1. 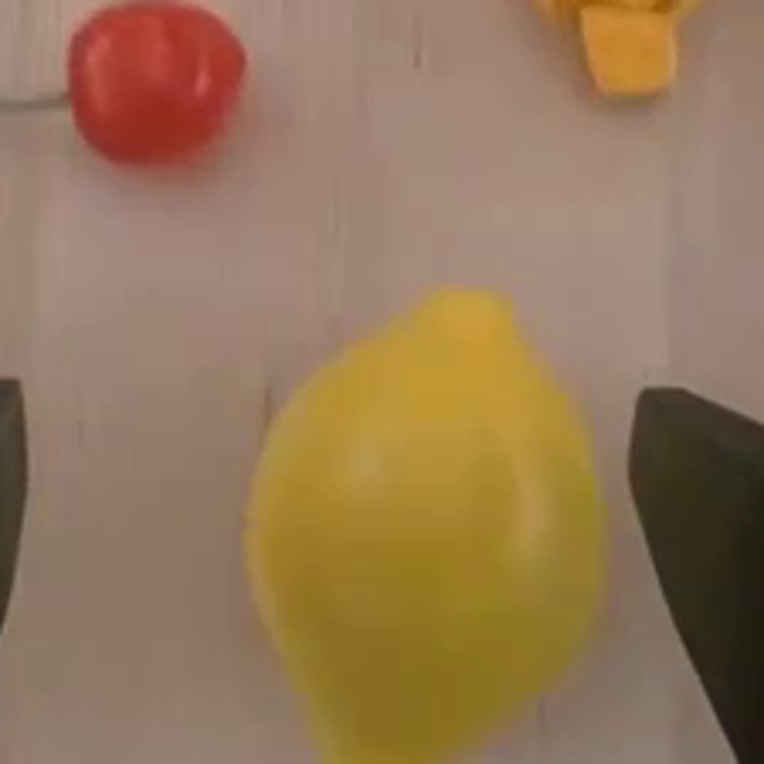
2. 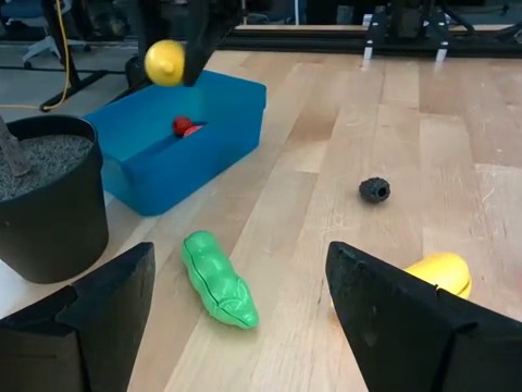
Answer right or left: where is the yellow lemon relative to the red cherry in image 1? right
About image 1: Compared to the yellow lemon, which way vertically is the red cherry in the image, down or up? up
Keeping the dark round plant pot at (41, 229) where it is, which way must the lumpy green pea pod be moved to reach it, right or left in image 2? left
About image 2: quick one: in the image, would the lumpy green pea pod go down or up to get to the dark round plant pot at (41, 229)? up
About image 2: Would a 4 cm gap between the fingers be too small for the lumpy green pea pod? no
